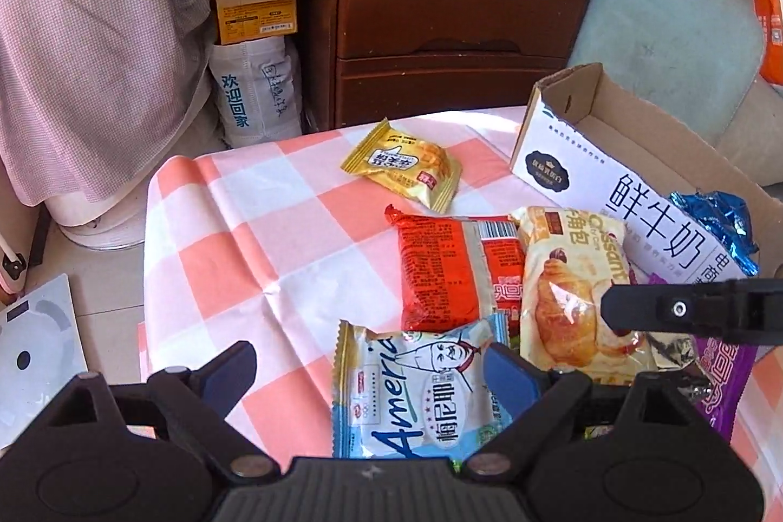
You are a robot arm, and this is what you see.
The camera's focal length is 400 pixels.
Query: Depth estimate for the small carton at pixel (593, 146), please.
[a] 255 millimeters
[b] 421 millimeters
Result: a
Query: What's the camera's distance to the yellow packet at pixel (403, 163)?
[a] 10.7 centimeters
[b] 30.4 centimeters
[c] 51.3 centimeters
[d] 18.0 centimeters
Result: b
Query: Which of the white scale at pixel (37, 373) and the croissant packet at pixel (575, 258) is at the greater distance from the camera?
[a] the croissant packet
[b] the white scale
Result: b
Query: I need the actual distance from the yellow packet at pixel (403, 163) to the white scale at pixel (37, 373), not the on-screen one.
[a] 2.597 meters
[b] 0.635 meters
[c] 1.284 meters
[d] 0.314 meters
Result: b
